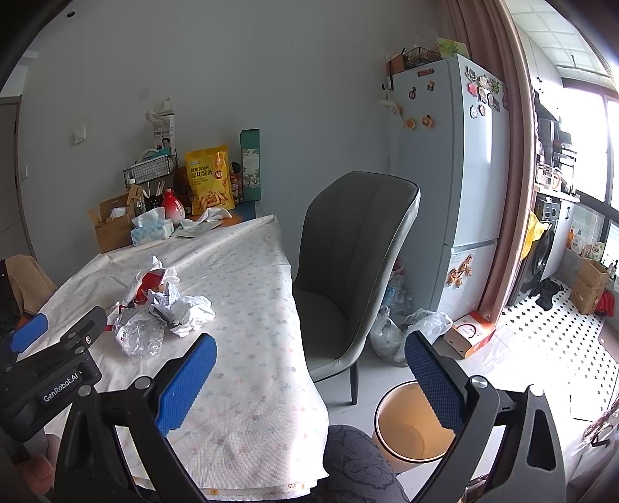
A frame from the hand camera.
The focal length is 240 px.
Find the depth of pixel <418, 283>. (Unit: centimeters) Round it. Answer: 116cm.
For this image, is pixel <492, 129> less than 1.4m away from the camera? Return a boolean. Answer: True
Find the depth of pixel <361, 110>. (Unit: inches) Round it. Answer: 42in.
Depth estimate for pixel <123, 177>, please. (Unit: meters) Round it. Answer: 0.93m.
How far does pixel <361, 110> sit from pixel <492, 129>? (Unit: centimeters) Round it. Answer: 69cm.
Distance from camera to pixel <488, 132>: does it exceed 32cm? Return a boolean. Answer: True
